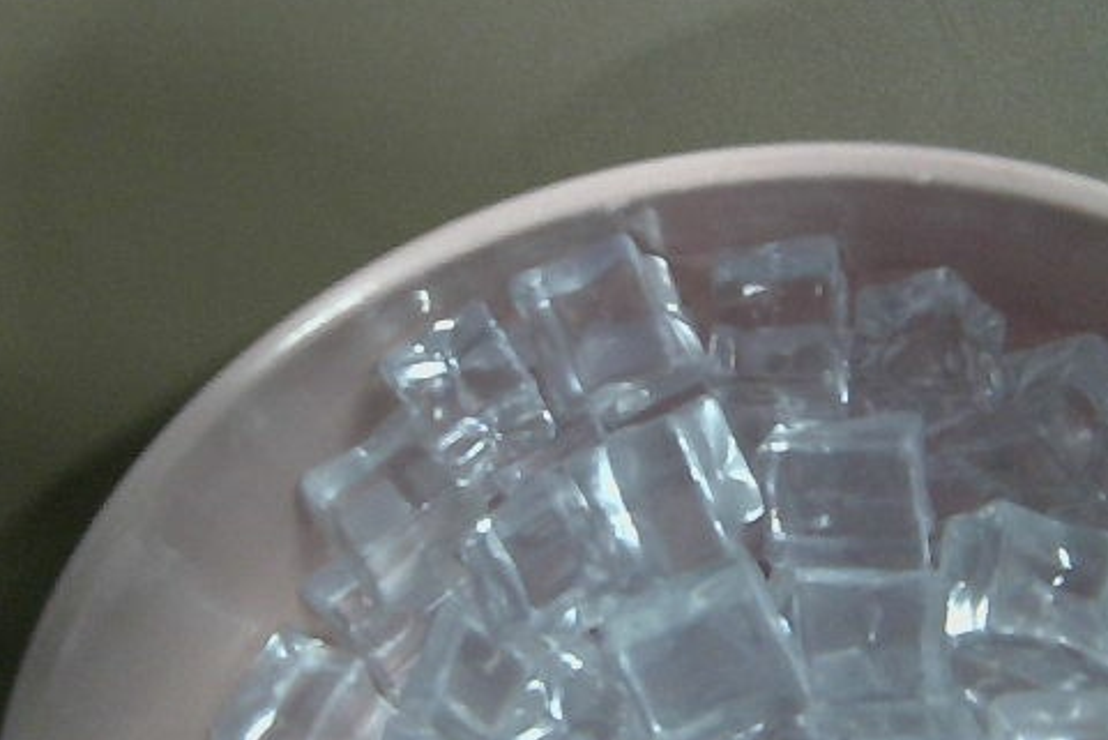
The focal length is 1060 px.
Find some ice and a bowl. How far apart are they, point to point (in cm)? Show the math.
Ice: pixel (1023, 572), depth ~ 16.0 cm
Bowl: pixel (180, 582), depth ~ 15.3 cm
Offset in the image plane ~ 12.4 cm
Depth offset = 16.0 - 15.3 = 0.7 cm
Distance = sqrt(offset in the image plane**2 + depth offset**2) = sqrt(12.4**2 + 0.7**2) = 12.4 cm
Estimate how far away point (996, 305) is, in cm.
16.3
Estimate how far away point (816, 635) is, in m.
0.17
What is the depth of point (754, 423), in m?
0.17
